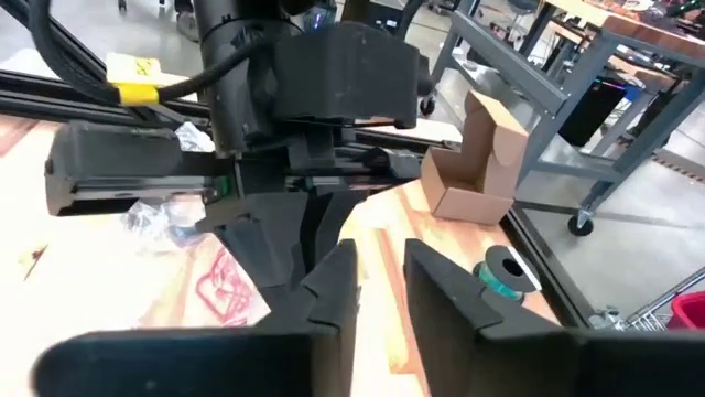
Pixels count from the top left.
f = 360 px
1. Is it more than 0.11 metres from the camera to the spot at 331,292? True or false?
false
